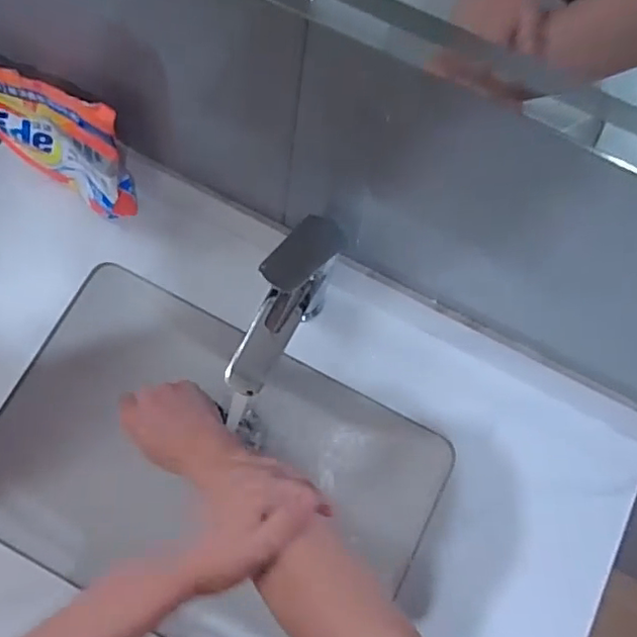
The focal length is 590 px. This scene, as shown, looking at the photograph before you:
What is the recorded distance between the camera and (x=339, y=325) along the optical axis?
64.4cm

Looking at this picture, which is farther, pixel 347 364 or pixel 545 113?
pixel 347 364

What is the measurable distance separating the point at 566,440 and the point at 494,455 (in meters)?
0.073

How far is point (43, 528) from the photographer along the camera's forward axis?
58.4 cm

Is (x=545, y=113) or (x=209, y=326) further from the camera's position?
(x=209, y=326)

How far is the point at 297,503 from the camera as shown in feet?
1.399

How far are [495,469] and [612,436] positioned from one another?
0.119m

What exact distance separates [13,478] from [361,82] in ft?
1.733

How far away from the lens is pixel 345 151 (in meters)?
0.606

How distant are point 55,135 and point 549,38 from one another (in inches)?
18.49

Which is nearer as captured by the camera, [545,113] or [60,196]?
[545,113]

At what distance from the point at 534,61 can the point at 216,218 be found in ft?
1.121

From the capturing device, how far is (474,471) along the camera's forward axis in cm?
63.0

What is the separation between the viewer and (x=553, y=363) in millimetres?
601

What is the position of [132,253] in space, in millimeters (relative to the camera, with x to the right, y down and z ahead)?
(-207, -72, 637)

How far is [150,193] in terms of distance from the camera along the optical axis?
63.2cm

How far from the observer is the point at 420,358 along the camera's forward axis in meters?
0.642

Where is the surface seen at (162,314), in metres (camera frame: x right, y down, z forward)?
(-0.176, -0.004, 0.645)

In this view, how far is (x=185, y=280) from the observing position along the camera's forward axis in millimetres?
648

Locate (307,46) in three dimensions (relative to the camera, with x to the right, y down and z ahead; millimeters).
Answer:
(-12, -264, 575)

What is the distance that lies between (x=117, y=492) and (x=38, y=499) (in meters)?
0.080
